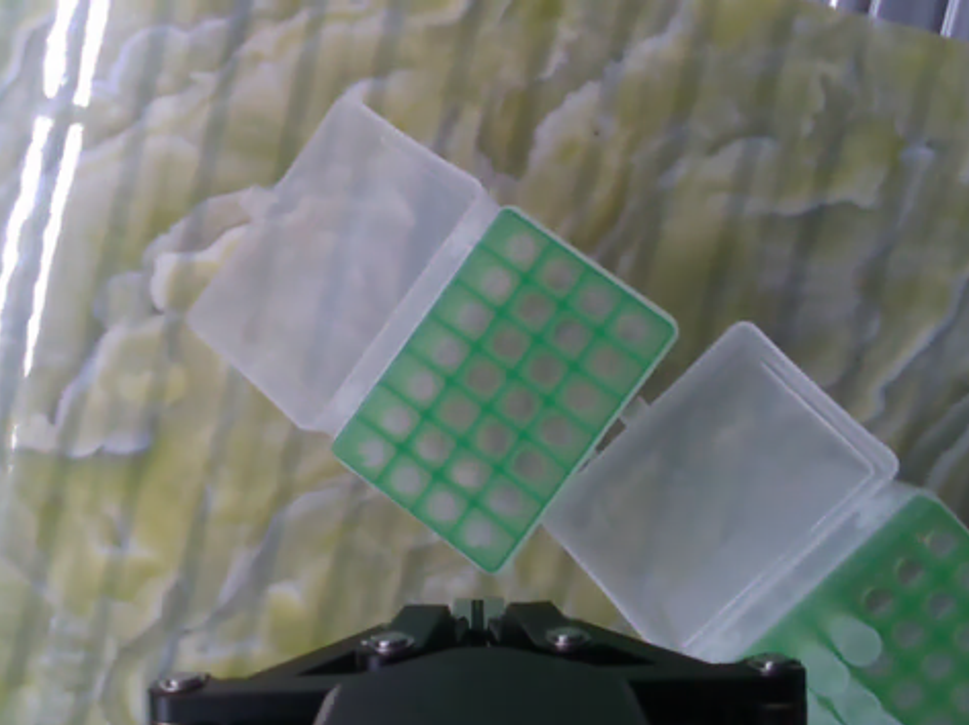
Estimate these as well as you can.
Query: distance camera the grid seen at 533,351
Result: 36.1 cm
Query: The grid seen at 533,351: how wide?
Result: 8.3 cm
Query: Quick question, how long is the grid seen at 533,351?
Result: 12.0 cm
